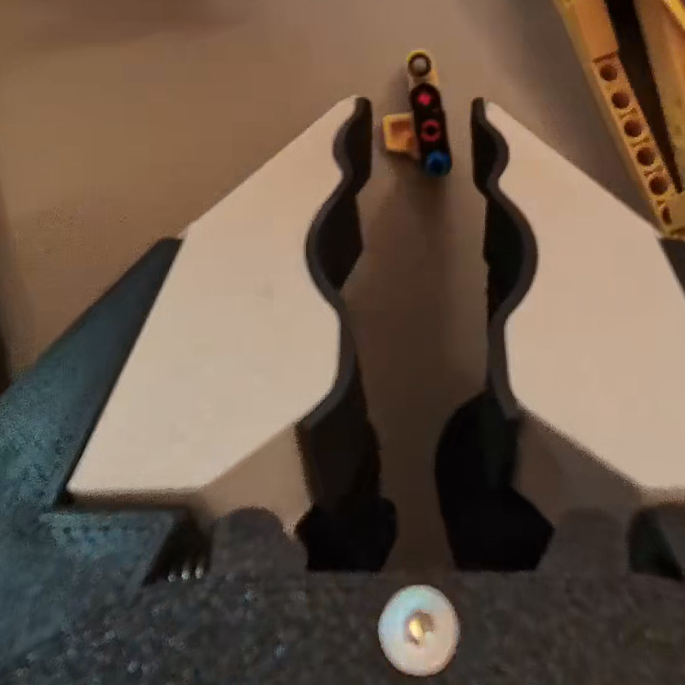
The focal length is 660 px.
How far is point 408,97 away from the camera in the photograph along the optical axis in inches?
6.44

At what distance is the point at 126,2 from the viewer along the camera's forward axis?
0.556ft

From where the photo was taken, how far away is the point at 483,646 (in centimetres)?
5.5

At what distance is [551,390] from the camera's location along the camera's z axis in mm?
74

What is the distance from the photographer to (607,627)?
5.4 centimetres
